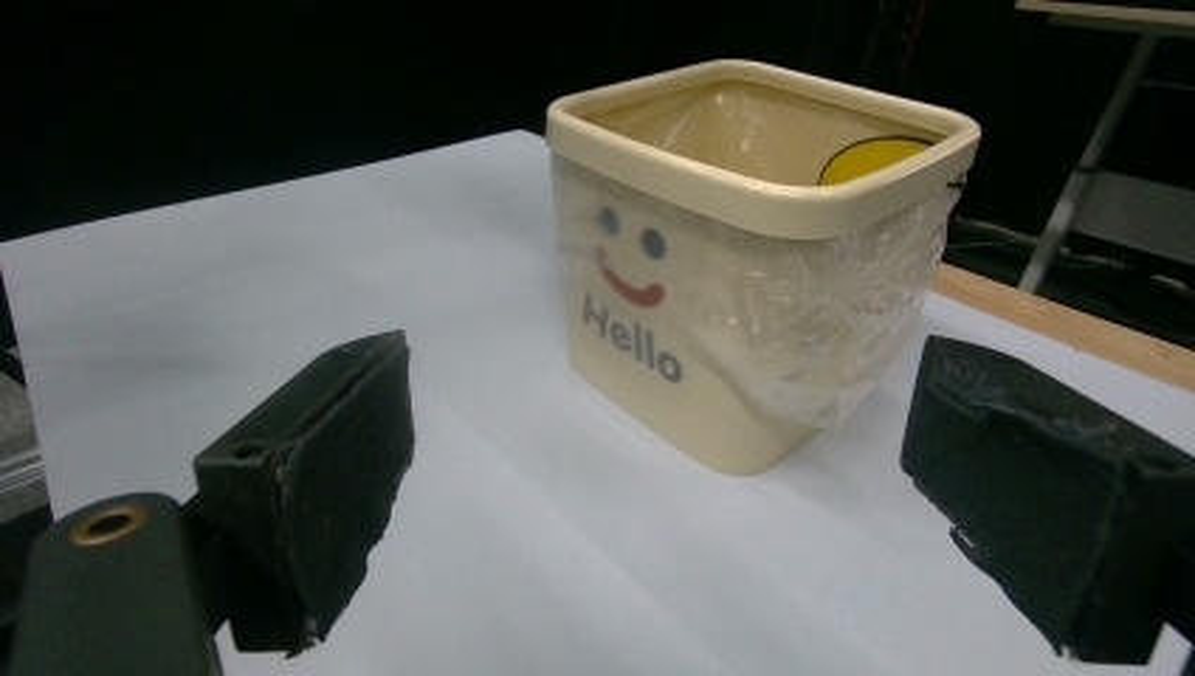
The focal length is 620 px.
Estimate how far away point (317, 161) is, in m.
0.85
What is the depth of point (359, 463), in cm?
7.6
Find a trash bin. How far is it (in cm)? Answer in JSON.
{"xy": [658, 387], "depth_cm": 30.0}
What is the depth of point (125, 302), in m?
0.41
